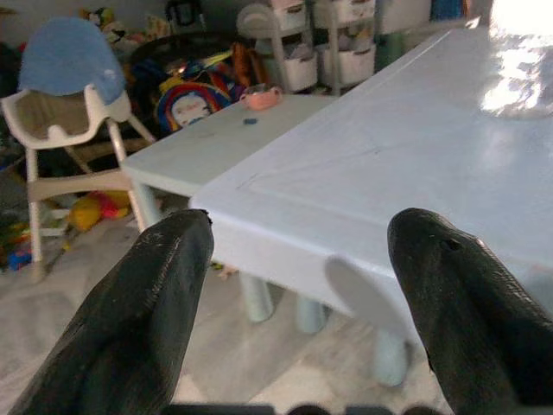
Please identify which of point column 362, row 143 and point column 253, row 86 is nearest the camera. Point column 362, row 143
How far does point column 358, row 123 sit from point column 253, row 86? 40.0 in
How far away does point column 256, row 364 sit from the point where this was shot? 36.1 in
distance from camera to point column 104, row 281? 2.7 in
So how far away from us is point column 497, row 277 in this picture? 2.6 in
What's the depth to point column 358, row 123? 13.0 in
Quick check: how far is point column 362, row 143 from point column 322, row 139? 1.4 in
